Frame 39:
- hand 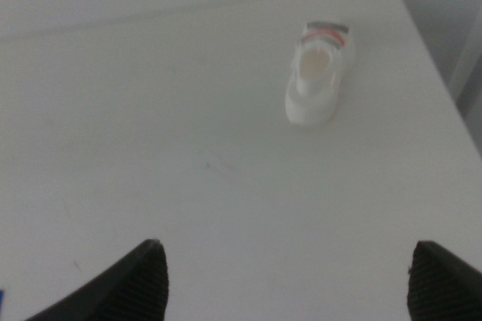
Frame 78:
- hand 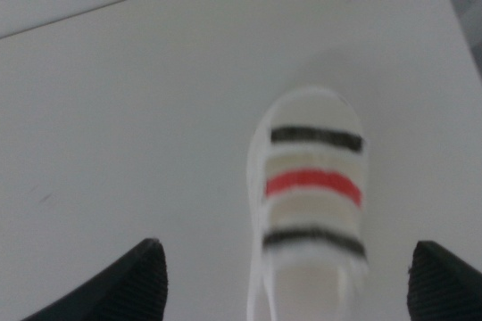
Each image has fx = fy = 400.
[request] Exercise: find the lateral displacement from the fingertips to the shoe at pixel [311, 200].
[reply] Right by 1.3 centimeters
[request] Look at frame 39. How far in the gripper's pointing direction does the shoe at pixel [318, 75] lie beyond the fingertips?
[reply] 27.1 centimeters
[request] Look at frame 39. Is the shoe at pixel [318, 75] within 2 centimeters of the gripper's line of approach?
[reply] Nope
